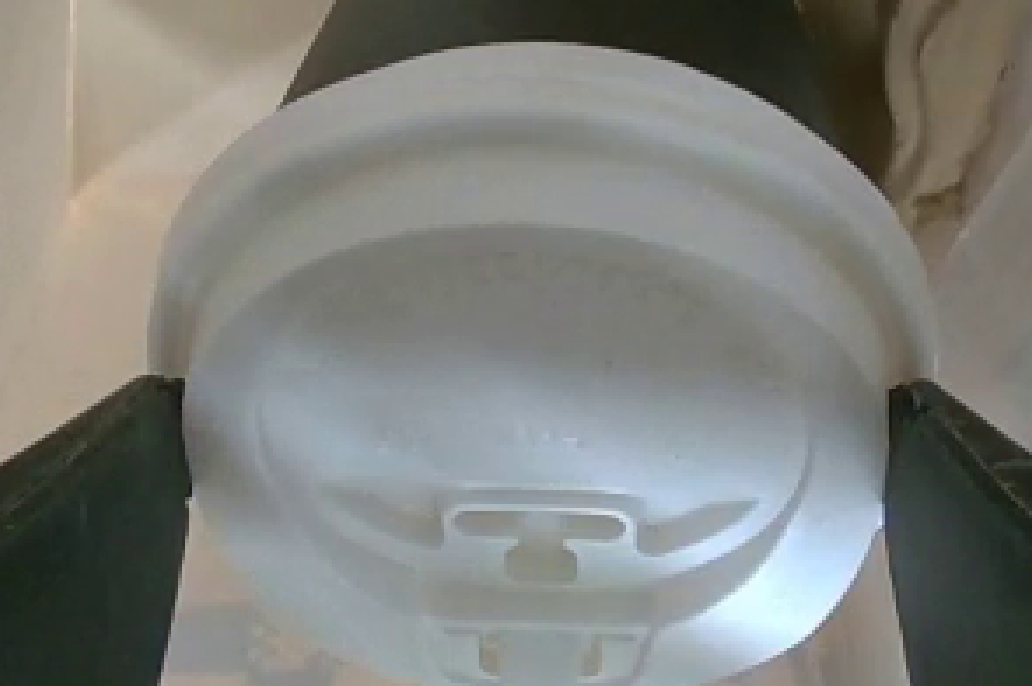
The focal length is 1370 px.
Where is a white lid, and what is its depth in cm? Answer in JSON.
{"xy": [540, 330], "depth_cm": 13.1}
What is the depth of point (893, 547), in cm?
14.0
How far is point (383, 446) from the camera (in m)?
0.141
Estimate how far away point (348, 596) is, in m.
0.156
